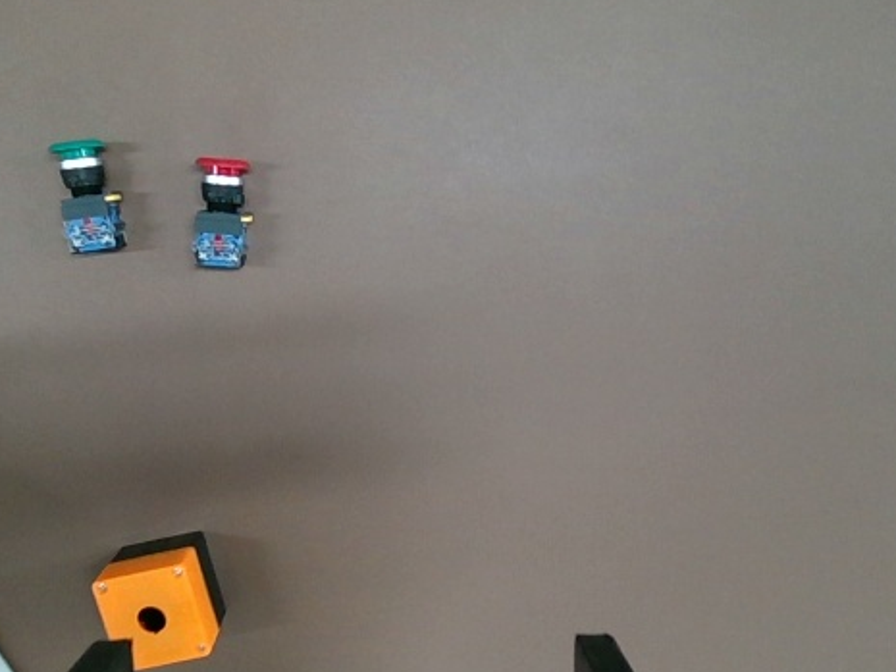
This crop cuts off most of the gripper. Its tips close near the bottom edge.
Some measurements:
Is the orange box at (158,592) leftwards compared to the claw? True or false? True
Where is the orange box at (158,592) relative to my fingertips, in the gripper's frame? Left: 17.1 centimeters, down: 14.6 centimeters and forward: 38.3 centimeters
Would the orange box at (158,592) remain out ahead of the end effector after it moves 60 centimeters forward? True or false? False
